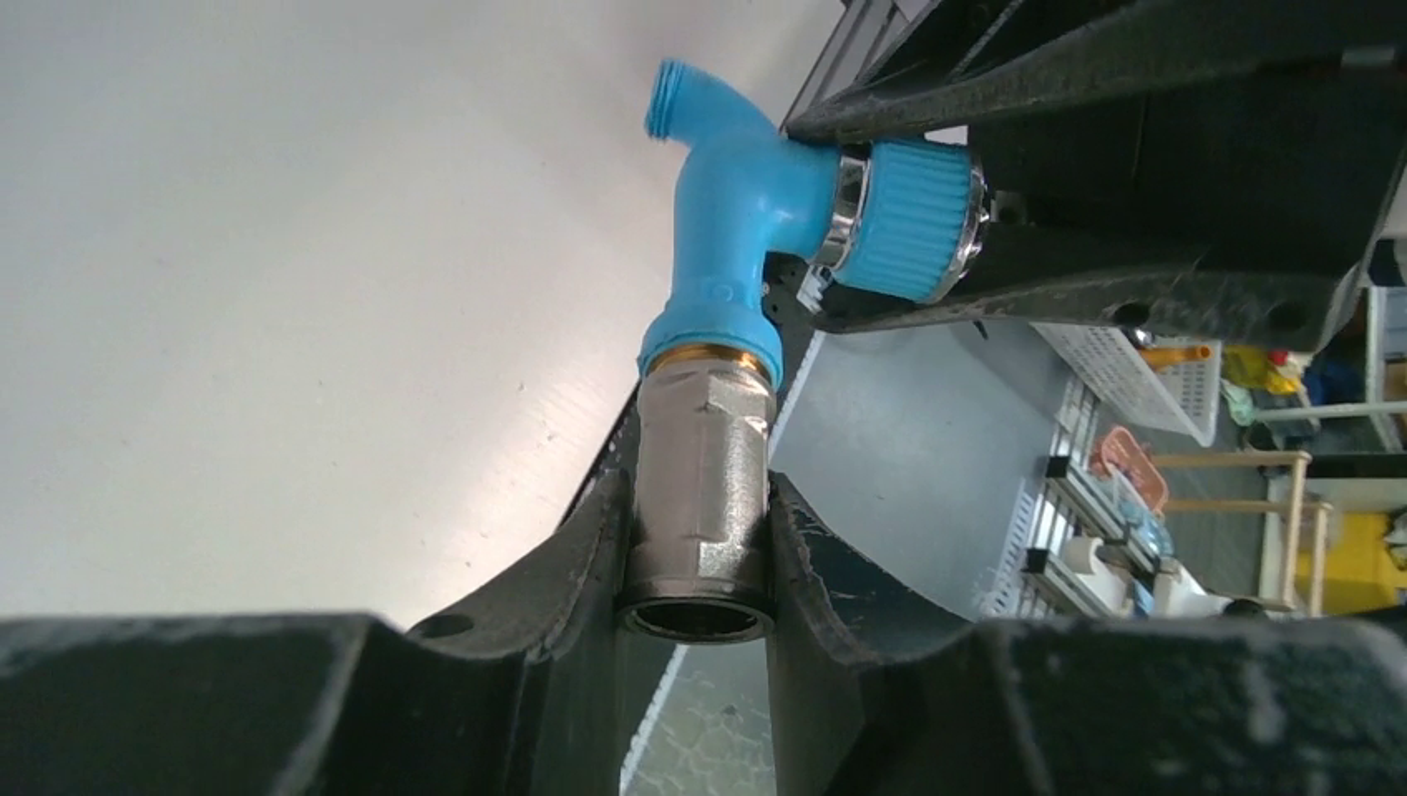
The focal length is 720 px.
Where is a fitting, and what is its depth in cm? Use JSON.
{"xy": [696, 589], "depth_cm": 10.8}
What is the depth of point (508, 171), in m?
0.471
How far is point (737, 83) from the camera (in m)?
0.603
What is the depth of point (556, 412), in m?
0.475
